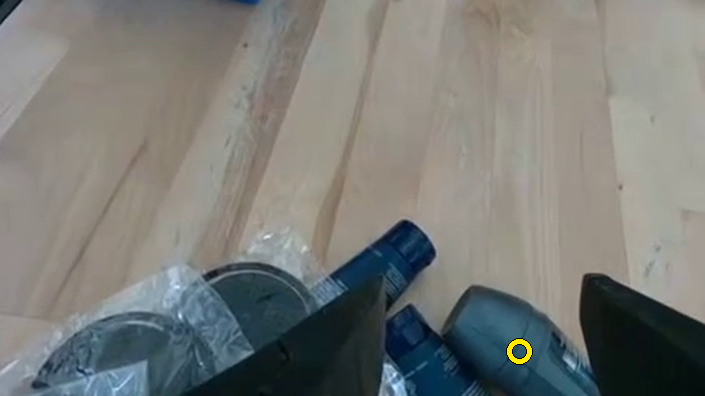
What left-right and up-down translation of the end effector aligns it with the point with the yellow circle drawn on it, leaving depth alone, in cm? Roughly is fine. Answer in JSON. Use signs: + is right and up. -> {"right_cm": 3, "up_cm": -9}
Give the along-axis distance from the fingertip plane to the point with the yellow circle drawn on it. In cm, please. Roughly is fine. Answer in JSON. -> {"result_cm": 11}
